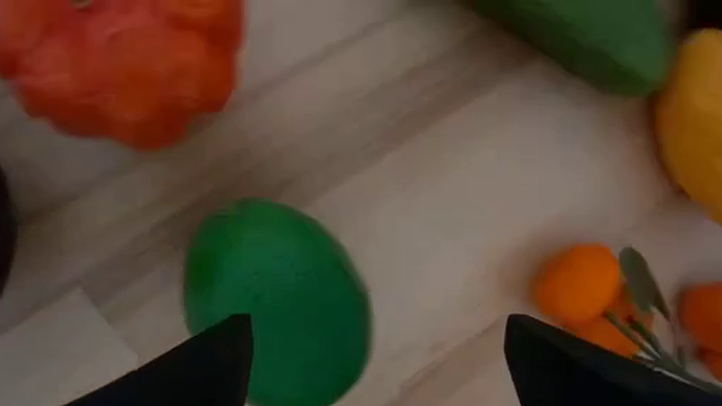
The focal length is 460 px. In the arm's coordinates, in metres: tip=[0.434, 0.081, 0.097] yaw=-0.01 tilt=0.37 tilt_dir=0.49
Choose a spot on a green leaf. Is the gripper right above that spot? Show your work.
Green leaf: pixel (644, 290)
Where the gripper would land: (327, 289)
Error right in the picture ~ 0.168 m
Error up in the picture ~ -0.019 m
Picture right, in the arm's axes = (cos(yaw), sin(yaw)) = (cos(-0.01), sin(-0.01)) = (1.000, -0.010)
Picture up, in the arm's axes = (-sin(yaw), cos(yaw)) = (0.010, 1.000)
Move = error right * picture right + error up * picture up = 0.168 * (1.000, -0.010) + (-0.019) * (0.010, 1.000) = (0.168, -0.021) m
Target = tip + move = (0.434, 0.081) + (0.168, -0.021) = (0.602, 0.060) m
Distance to move = sqrt(0.168**2 + (-0.021)**2) = 0.169 m
Lined up (within 0.02 m)? 0.169 >= 0.02, so no
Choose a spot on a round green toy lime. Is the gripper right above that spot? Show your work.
Round green toy lime: pixel (270, 271)
Where the gripper would land: (327, 289)
Error right in the picture ~ -0.019 m
Error up in the picture ~ 0.007 m
Picture right, in the arm's axes = (cos(yaw), sin(yaw)) = (cos(-0.01), sin(-0.01)) = (1.000, -0.010)
Picture up, in the arm's axes = (-sin(yaw), cos(yaw)) = (0.010, 1.000)
Move = error right * picture right + error up * picture up = -0.019 * (1.000, -0.010) + 0.007 * (0.010, 1.000) = (-0.019, 0.007) m
Target = tip + move = (0.434, 0.081) + (-0.019, 0.007) = (0.415, 0.088) m
Distance to move = sqrt((-0.019)**2 + 0.007**2) = 0.02025 m
Lined up (within 0.02 m)? 0.02025 >= 0.02, so no
